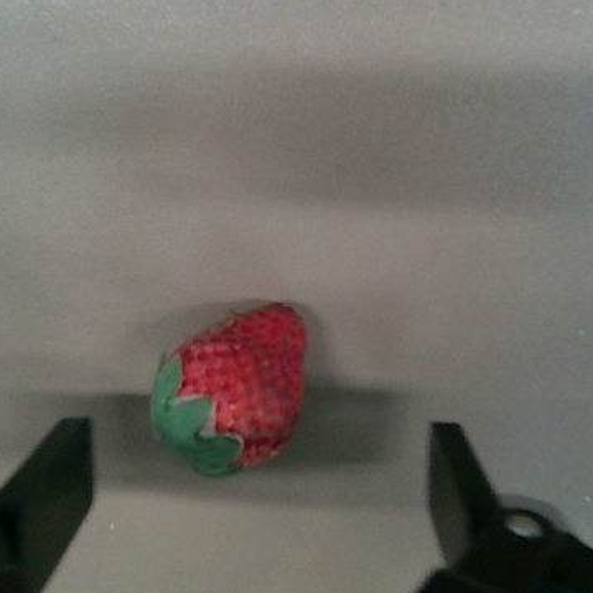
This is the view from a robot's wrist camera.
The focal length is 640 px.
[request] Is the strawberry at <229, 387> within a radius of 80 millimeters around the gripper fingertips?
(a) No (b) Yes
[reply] b
